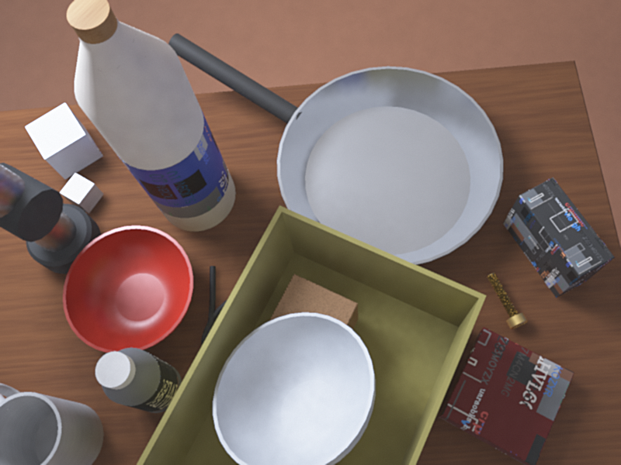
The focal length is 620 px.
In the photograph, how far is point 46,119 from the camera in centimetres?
71.0

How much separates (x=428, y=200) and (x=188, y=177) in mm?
267

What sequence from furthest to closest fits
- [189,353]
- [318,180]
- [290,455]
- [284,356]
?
[318,180] > [189,353] > [284,356] > [290,455]

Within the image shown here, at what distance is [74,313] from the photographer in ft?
2.12

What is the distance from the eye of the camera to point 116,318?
2.197 feet

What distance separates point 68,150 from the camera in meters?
0.70

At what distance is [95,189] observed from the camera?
2.328 ft

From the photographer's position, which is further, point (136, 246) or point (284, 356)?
point (136, 246)

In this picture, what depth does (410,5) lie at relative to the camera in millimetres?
1946

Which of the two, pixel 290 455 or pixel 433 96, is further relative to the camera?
pixel 433 96

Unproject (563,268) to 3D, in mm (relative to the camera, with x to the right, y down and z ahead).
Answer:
(243, 35, 599)

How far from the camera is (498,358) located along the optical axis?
0.60 meters

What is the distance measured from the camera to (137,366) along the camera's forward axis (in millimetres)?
544

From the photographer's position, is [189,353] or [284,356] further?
[189,353]

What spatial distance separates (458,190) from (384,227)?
0.09 m

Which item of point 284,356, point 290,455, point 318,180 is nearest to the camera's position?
point 290,455

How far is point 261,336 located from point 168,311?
0.14 metres

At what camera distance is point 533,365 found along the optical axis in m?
0.60

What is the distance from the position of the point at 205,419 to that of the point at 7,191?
28.7 centimetres

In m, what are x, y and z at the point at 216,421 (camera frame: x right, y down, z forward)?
(-0.079, 0.160, 0.529)

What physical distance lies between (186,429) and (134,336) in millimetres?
127

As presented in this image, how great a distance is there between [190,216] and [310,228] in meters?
0.15

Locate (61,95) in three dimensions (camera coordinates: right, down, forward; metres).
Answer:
(-0.767, -0.422, 1.922)
